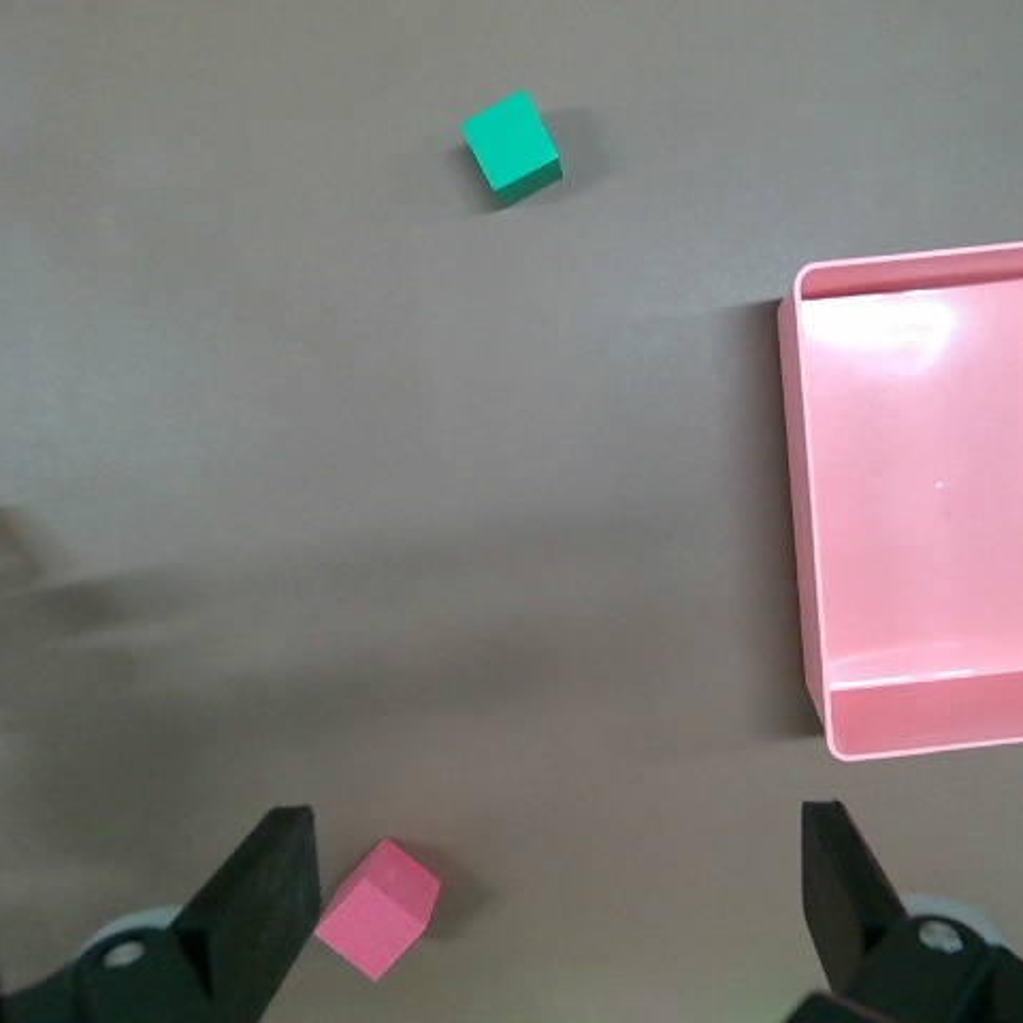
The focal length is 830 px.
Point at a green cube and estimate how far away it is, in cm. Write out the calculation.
Position in the image: (512, 148)
Edges: (493, 106), (534, 190)
Size in the image = √((534 - 493)² + (190 - 106)²) = 93 px
True size ≈ 5.8 cm
Distance from the camera = focal length · true size / size in the image = 830 · 5.8 / 93 = 51.8 cm
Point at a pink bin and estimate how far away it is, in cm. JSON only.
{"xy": [985, 399], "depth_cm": 60.6}
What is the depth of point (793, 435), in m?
0.58
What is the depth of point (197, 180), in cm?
58.1
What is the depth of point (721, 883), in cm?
66.3
